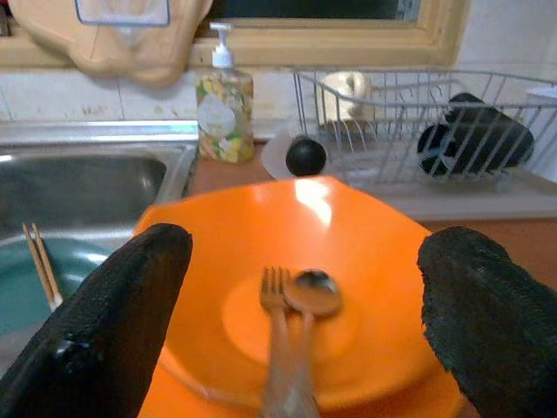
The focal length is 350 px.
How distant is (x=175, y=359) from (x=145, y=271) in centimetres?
9.3

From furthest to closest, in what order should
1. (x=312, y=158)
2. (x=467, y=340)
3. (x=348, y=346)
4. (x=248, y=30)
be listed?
(x=248, y=30), (x=312, y=158), (x=348, y=346), (x=467, y=340)

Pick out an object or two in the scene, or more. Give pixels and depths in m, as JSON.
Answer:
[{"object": "fork", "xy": [276, 322], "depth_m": 0.219}]

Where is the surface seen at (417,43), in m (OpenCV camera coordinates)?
(0.248, -0.288, 0.614)

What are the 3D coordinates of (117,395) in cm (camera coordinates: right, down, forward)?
(-2.9, 3.4, 6.3)

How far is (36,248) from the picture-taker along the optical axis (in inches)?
17.39

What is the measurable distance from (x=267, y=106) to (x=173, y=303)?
1.827 feet

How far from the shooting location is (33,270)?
43.2cm

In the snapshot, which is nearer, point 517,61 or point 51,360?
point 51,360

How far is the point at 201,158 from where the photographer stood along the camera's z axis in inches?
20.96

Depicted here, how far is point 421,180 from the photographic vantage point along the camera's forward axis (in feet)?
1.390

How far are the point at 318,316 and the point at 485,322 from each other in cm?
17.3

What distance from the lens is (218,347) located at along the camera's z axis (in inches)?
8.36

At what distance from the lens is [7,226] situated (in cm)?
54.7

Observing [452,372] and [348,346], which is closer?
[452,372]

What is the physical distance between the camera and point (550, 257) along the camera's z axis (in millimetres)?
312

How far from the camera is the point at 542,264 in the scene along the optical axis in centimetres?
30.4

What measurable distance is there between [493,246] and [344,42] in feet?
1.972
